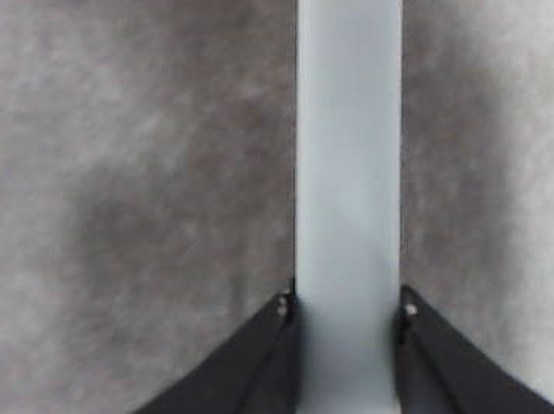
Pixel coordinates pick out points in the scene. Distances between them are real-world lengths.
The direct distance between point (x=537, y=408) and point (x=537, y=258) works out to 77 mm.
The estimated depth of point (x=61, y=304) from the camera is 152 mm.
From the look of it, point (x=107, y=279) is 153 mm from the camera.
The segment joining point (x=24, y=37) and point (x=51, y=106) has a length of 16 mm.
Comparing point (x=537, y=408) with point (x=537, y=258), the nearer to the camera is point (x=537, y=408).
